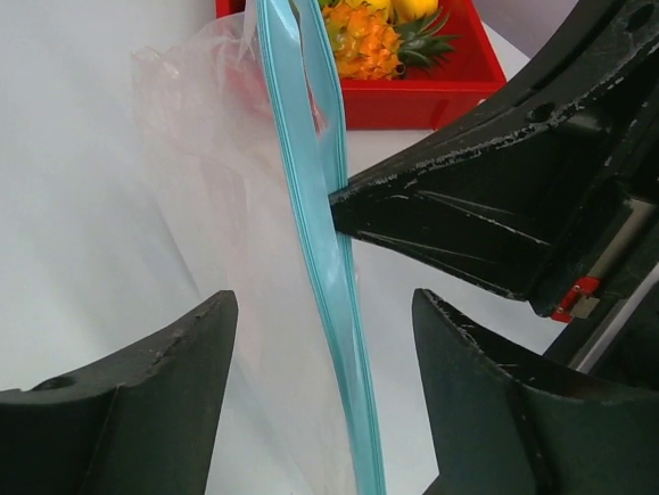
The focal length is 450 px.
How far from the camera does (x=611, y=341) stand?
1.356 feet

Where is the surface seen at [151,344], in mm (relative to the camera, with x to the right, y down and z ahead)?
(-39, 21, 98)

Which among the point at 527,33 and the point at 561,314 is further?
the point at 527,33

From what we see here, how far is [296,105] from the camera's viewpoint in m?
0.141

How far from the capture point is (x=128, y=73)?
473mm

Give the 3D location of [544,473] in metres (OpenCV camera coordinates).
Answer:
(0.031, 0.032, 0.064)

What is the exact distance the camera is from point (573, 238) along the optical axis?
0.475ft

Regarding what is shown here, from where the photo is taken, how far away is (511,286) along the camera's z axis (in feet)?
0.528

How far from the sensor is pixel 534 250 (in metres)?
0.155

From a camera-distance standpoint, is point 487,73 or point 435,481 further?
point 487,73

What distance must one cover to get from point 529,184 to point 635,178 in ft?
0.096

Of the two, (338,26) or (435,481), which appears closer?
(435,481)

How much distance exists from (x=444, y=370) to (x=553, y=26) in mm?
649

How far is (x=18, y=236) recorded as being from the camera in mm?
368

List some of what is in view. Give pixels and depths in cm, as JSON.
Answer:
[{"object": "red tray", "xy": [416, 91], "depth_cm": 43.4}, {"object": "zipper", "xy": [327, 256], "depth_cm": 15.3}]

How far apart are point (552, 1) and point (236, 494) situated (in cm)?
67.3

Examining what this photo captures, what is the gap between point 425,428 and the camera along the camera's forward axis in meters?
0.353

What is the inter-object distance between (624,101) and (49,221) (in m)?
0.412
